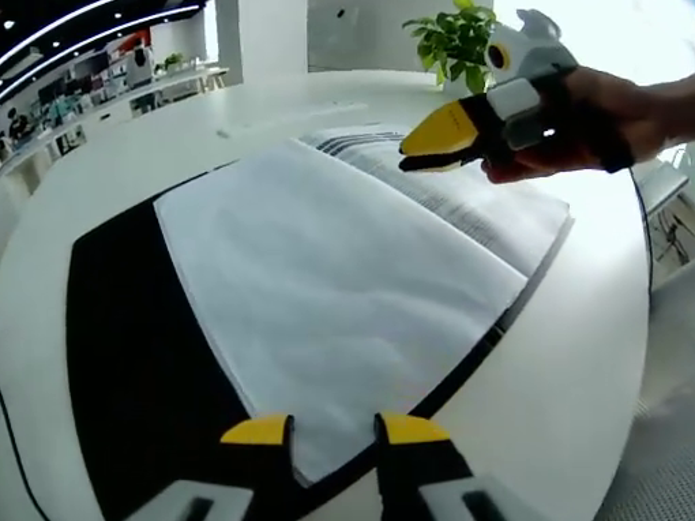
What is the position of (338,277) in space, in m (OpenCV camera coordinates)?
(-0.005, 0.010, 0.178)

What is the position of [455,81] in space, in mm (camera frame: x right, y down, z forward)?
(324, -536, 688)

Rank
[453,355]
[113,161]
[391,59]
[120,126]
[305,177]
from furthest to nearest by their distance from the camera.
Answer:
[391,59], [120,126], [113,161], [305,177], [453,355]

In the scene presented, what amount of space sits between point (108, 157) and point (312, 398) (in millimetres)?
600

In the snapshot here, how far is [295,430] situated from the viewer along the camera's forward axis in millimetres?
112

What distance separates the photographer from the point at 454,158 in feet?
0.579

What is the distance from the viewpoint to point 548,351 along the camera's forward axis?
14.6cm

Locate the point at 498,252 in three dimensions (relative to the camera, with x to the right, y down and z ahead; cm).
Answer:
(11.3, -0.7, 19.5)

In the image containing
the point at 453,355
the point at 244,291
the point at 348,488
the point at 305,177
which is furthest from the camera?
the point at 305,177

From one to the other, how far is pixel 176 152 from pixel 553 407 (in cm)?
51.2

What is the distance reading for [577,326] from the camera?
16.0 cm

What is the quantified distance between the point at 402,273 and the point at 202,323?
127 millimetres

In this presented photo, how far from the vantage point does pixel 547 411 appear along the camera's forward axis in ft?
0.385

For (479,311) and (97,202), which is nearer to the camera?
(479,311)

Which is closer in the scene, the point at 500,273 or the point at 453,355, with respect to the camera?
the point at 453,355

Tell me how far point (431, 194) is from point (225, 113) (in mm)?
476

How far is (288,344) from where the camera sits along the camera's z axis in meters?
0.144

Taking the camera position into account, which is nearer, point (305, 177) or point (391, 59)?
point (305, 177)

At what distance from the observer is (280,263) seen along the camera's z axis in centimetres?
18.6

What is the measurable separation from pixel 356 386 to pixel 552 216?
261mm

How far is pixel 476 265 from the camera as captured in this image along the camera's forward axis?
0.186 m

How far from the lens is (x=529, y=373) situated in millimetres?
136

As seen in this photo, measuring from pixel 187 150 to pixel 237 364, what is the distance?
0.359 m
